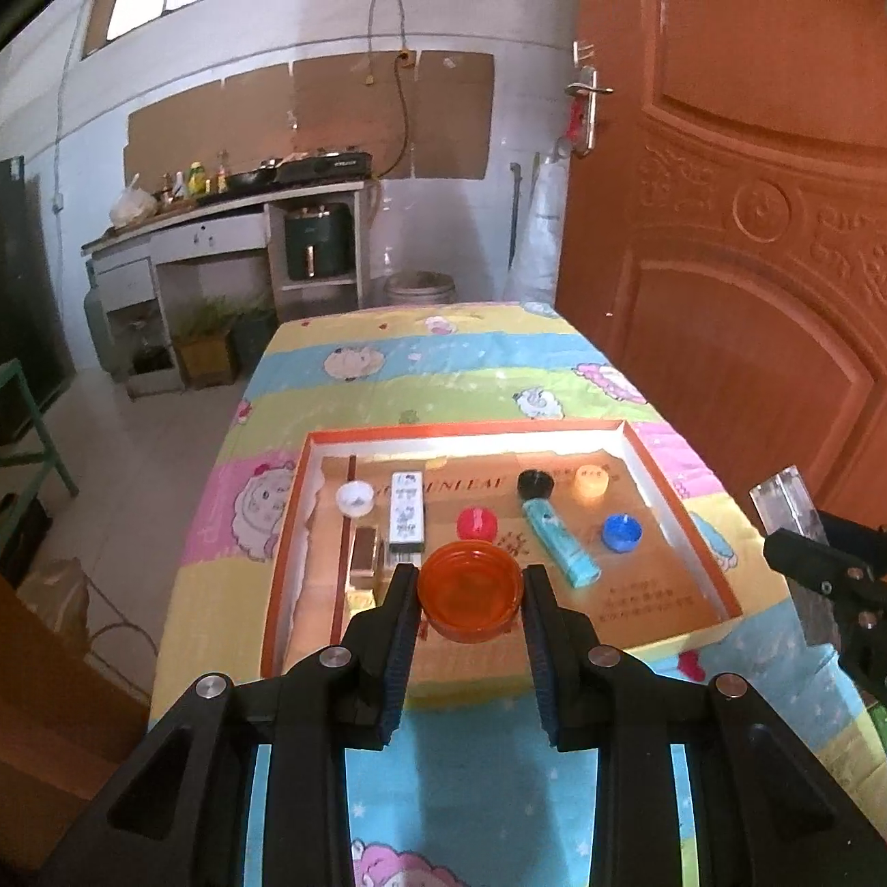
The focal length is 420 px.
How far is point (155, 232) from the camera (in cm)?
102.4
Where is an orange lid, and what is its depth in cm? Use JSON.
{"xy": [471, 590], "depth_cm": 11.6}
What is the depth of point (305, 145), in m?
1.34
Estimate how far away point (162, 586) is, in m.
0.82
